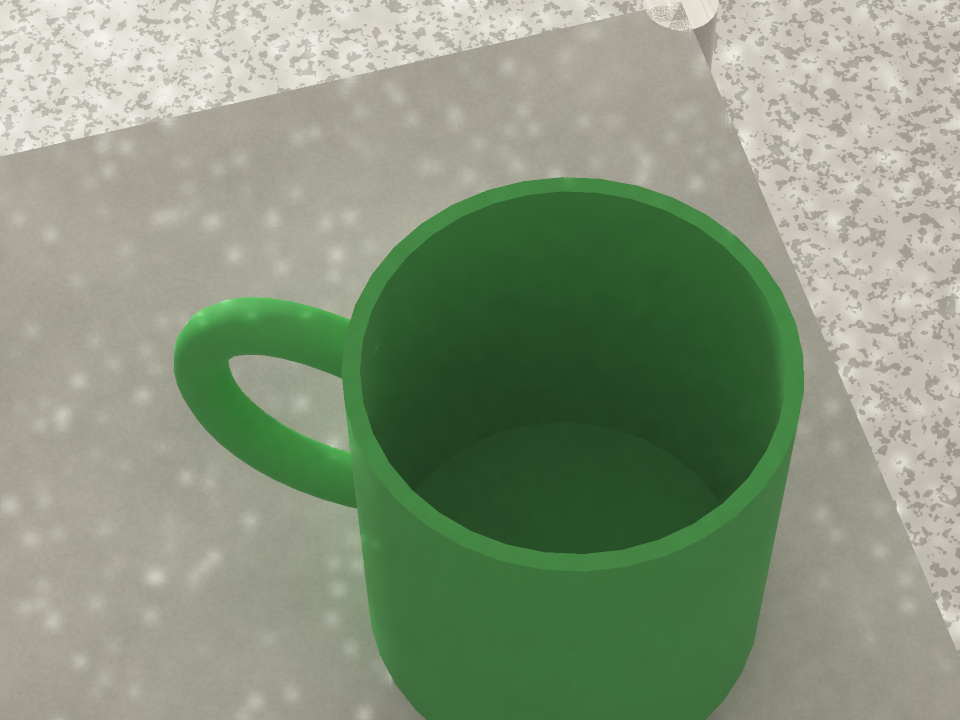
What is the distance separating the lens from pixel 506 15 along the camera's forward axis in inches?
53.82

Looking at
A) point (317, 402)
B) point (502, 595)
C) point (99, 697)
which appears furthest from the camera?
point (317, 402)

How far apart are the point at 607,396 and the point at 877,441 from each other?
77.7 centimetres

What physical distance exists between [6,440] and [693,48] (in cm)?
17.3

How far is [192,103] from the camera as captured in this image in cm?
133.6

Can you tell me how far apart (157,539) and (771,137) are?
898mm

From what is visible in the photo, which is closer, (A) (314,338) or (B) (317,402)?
(A) (314,338)

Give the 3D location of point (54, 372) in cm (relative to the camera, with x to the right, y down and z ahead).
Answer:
(-8.7, 0.3, 48.4)

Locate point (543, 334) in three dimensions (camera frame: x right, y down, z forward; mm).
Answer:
(12, -5, 443)

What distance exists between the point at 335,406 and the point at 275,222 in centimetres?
4.7

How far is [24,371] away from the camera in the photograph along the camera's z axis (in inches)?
19.04

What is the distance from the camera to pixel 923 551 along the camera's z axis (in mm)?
1182

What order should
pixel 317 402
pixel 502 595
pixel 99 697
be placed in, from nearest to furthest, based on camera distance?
pixel 502 595, pixel 99 697, pixel 317 402

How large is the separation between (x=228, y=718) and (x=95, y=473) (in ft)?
0.20

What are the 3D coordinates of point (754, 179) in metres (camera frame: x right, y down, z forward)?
(0.059, -0.038, 0.507)

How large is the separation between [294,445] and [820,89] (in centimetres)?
93.6

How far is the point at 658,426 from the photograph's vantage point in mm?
461

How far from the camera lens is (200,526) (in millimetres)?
464

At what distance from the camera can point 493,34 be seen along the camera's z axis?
1.36 metres

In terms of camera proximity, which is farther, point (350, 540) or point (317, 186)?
point (317, 186)

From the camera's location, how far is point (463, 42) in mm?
1357

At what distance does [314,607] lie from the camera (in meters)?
0.46
